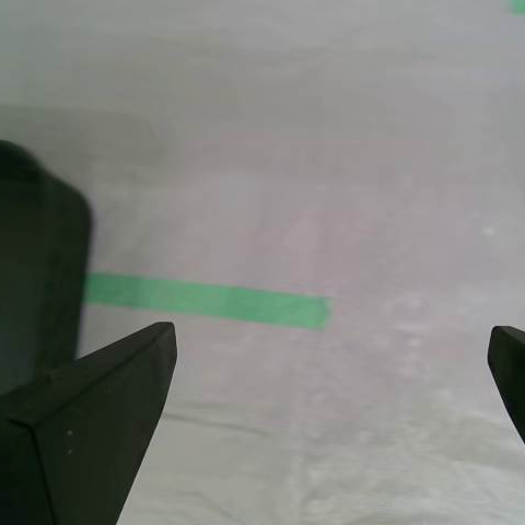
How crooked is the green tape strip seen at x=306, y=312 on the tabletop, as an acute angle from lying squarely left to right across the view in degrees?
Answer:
~7 degrees
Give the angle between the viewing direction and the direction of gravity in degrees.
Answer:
~5 degrees
